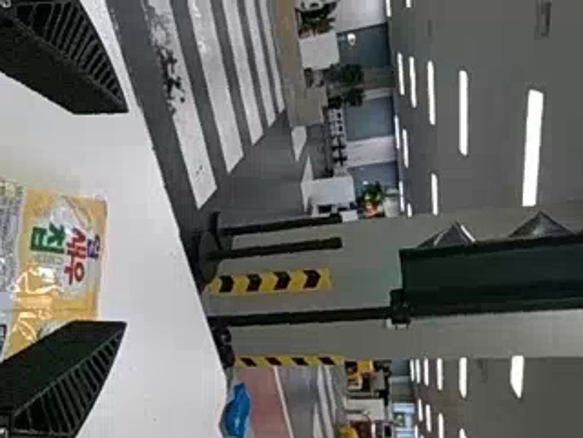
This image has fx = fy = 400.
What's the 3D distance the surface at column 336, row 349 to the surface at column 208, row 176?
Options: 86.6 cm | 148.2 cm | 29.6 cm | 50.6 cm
148.2 cm
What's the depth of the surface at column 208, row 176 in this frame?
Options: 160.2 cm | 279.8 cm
279.8 cm
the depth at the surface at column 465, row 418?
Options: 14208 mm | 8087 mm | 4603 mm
8087 mm
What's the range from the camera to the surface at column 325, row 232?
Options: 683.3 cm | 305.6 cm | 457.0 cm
305.6 cm
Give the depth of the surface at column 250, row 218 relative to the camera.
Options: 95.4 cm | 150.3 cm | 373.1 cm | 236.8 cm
373.1 cm
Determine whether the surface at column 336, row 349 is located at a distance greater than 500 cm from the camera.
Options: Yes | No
No
